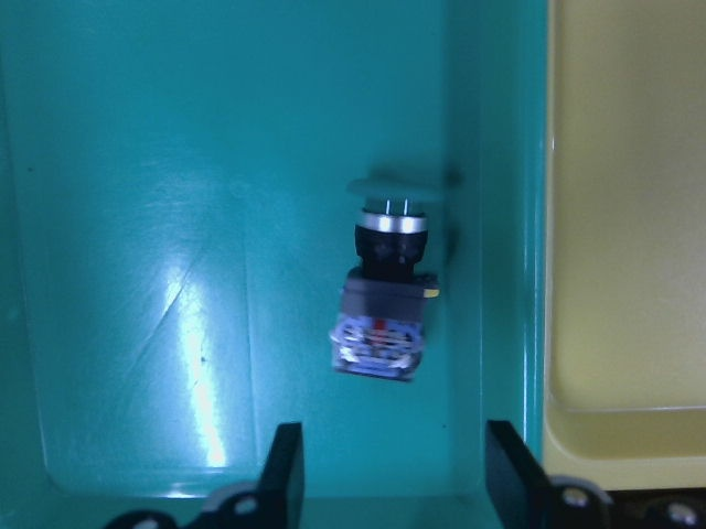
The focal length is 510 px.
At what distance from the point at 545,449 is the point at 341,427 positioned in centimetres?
9.0

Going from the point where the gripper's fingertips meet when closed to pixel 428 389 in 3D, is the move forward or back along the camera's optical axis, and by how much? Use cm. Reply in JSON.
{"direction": "forward", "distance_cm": 7.7}

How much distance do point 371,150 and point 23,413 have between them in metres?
0.201

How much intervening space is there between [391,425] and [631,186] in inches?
6.04

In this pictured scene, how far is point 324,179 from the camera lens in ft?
0.747

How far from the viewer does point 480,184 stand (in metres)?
0.223

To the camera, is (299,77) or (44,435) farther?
(44,435)

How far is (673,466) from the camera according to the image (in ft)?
0.714

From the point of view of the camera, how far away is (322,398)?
0.239 meters

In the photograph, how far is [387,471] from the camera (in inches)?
9.55

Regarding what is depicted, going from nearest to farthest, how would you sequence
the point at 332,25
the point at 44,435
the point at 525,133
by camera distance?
the point at 525,133
the point at 332,25
the point at 44,435

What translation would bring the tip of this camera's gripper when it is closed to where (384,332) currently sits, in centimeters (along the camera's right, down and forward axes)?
(0.0, -3.1, 4.1)

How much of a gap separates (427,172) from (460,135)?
21mm

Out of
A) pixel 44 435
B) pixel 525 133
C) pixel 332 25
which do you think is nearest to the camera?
pixel 525 133

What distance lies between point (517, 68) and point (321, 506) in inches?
8.20

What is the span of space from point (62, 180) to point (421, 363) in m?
0.182

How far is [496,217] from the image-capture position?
0.700 feet

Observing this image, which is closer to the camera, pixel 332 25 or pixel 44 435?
pixel 332 25

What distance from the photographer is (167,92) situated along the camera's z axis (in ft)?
0.738

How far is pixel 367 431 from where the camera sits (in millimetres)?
240

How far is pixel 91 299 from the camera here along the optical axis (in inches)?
9.30

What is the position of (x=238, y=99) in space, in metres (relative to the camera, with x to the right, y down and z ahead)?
(-0.051, -0.072, 0.225)

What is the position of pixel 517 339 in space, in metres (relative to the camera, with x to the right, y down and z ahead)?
(0.067, 0.031, 0.210)

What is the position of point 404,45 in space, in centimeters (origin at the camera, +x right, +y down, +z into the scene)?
(2.1, -9.4, 22.0)

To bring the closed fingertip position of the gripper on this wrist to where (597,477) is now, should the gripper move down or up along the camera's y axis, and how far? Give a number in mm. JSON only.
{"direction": "down", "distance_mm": 33}

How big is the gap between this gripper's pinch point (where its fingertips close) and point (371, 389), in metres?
0.078

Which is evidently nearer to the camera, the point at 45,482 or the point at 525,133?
the point at 525,133
